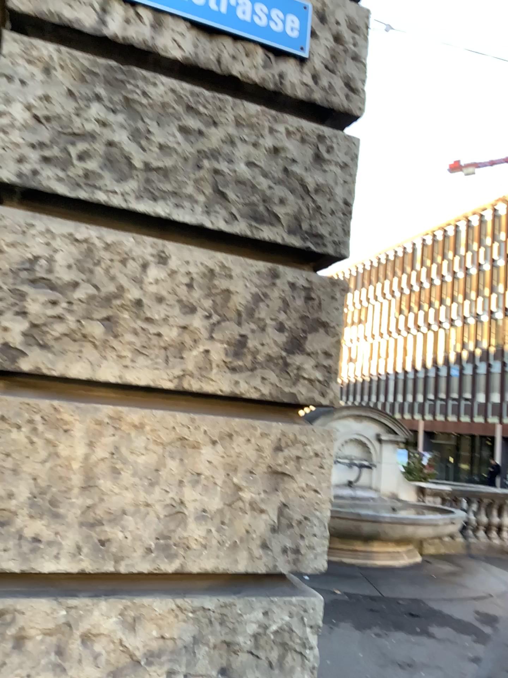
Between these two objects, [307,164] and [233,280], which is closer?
[233,280]

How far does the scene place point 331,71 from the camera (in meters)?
1.97

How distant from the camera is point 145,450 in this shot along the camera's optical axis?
1603 mm

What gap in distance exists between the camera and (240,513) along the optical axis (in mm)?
1680

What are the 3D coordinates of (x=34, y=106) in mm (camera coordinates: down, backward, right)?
(-641, -1605, -622)

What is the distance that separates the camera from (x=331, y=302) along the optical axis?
187 centimetres

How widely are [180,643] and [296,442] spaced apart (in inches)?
25.7

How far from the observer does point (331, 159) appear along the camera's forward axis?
196cm

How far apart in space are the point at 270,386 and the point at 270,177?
684 mm

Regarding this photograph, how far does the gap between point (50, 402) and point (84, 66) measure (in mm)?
996

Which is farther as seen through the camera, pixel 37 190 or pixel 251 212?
pixel 251 212

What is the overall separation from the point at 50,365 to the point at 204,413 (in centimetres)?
46

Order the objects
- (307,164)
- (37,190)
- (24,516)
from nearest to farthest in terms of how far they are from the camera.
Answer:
(24,516), (37,190), (307,164)

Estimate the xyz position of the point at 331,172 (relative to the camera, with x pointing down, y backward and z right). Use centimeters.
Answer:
(-55, -195, 27)

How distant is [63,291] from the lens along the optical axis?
5.18 feet

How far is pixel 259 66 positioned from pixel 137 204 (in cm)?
64

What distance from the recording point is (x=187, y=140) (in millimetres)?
1765

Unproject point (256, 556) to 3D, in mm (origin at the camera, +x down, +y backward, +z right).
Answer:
(667, -1678, 11)

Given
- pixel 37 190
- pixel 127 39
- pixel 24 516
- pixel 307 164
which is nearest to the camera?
pixel 24 516

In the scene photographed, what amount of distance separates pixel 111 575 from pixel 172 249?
943mm

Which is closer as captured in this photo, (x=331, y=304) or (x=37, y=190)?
(x=37, y=190)

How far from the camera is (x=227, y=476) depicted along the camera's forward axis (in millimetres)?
1678

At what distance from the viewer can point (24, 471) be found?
149 cm
